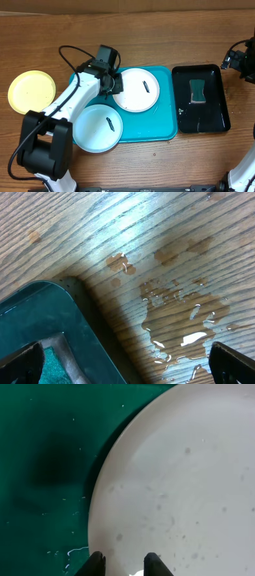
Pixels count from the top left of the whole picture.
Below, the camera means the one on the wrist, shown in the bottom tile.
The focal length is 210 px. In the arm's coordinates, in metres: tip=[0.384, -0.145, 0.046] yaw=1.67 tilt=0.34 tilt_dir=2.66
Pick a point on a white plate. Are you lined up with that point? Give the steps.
White plate: at (196, 500)
Where the gripper would land: (109, 526)
Gap right in the image ≈ 0.063 m
Gap up in the image ≈ 0.015 m
Image right, in the arm's axes = (cos(yaw), sin(yaw)) = (cos(1.67), sin(1.67)) = (-0.099, 0.995)
Image up, in the arm's axes = (-sin(yaw), cos(yaw)) = (-0.995, -0.099)
Move = gap right × image right + gap up × image up = 0.063 × (-0.099, 0.995) + 0.015 × (-0.995, -0.099) = (-0.021, 0.061) m
Goal = tip + move = (0.384, -0.145) + (-0.021, 0.061) = (0.363, -0.084) m
Distance to move = √((-0.021)² + 0.061²) = 0.065 m
Lined up (within 0.02 m)? 0.065 ≥ 0.02, so no
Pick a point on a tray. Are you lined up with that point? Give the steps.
Tray: at (189, 480)
Where the gripper would land: (109, 526)
Gap right in the image ≈ 0.057 m
Gap up in the image ≈ 0.028 m
Image right, in the arm's axes = (cos(yaw), sin(yaw)) = (cos(1.67), sin(1.67)) = (-0.099, 0.995)
Image up, in the arm's axes = (-sin(yaw), cos(yaw)) = (-0.995, -0.099)
Move = gap right × image right + gap up × image up = 0.057 × (-0.099, 0.995) + 0.028 × (-0.995, -0.099) = (-0.034, 0.054) m
Goal = tip + move = (0.384, -0.145) + (-0.034, 0.054) = (0.350, -0.091) m
Distance to move = √((-0.034)² + 0.054²) = 0.064 m
Lined up (within 0.02 m)? 0.064 ≥ 0.02, so no
